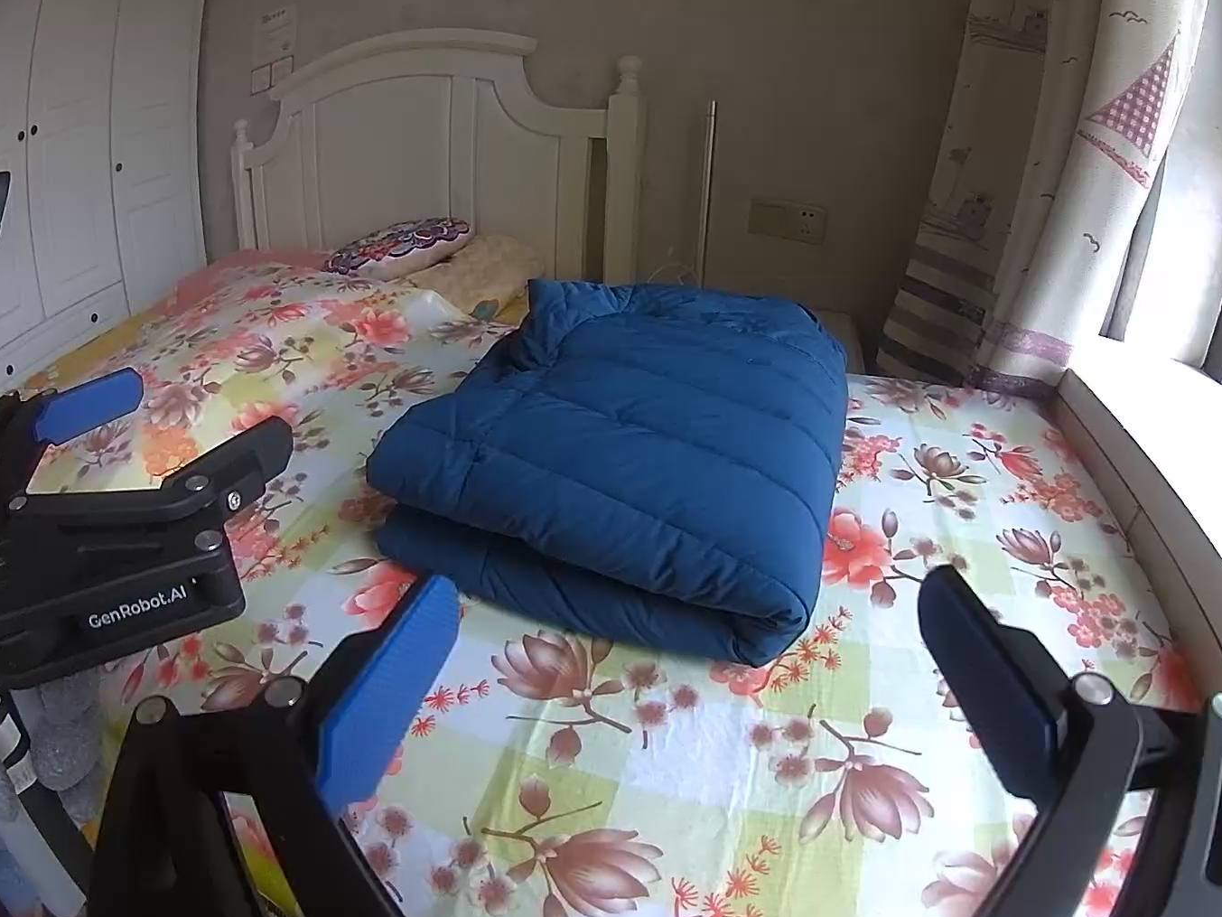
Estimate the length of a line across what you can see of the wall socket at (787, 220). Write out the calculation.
Real size: about 17.6 cm
Edges: (749, 213), (826, 227)
Size in the image = sqrt((826 - 749)^2 + (227 - 213)^2) = 78 px
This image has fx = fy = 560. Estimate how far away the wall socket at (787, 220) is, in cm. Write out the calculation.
Depth = focal length * real size / size in the image = 560 * 17.6 / 78 = 126.4 cm
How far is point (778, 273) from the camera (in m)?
1.253
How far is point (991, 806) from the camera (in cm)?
22.0
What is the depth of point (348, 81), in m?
1.114
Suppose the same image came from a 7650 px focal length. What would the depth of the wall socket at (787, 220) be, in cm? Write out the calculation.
Depth = focal length * real size / size in the image = 7650 * 17.6 / 78 = 1726.2 cm
